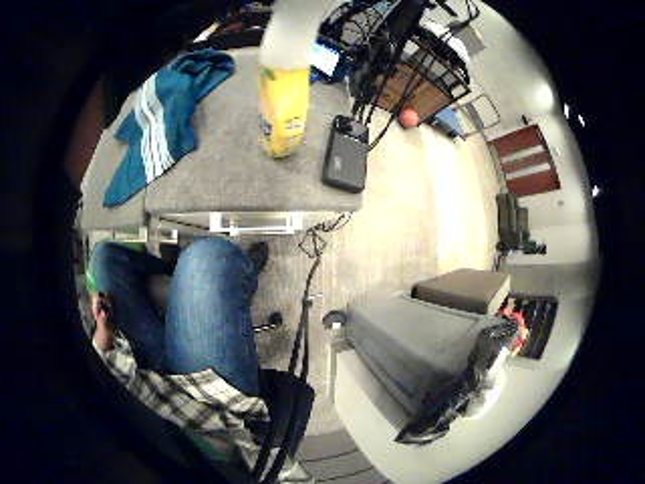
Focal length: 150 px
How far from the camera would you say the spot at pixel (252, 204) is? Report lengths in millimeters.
~213 mm

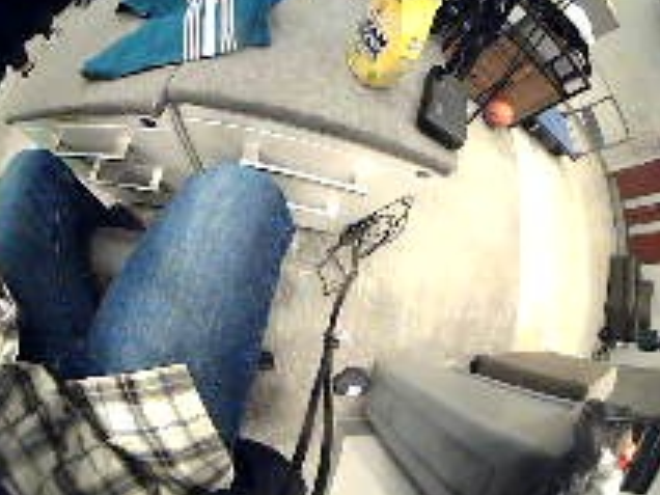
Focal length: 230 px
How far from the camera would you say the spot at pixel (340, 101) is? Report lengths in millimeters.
~259 mm

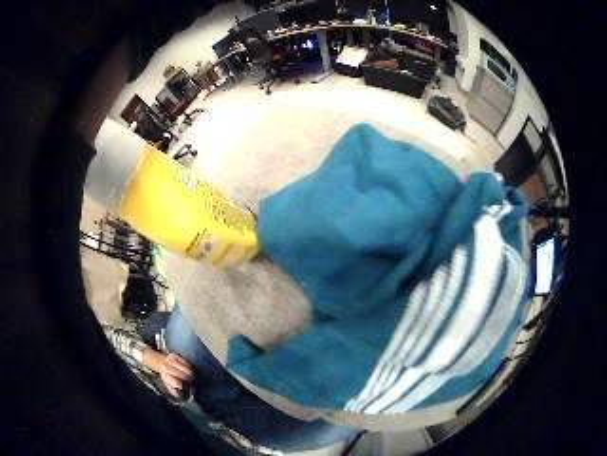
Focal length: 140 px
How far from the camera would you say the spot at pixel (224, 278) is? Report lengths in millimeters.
~163 mm

